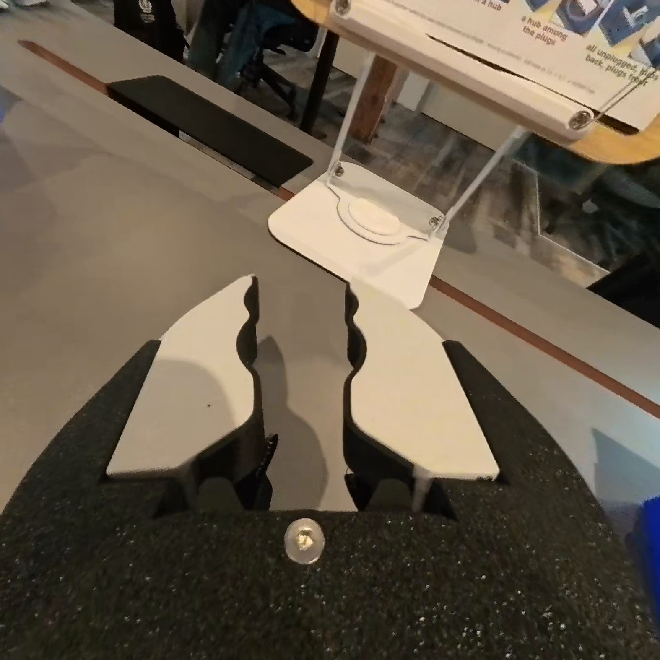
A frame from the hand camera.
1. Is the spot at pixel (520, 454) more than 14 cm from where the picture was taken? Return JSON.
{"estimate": false}
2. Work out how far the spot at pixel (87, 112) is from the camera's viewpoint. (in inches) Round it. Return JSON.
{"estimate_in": 13}
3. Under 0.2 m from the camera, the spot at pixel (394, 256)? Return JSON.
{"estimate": false}
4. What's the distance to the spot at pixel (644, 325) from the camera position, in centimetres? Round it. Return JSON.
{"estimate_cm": 46}
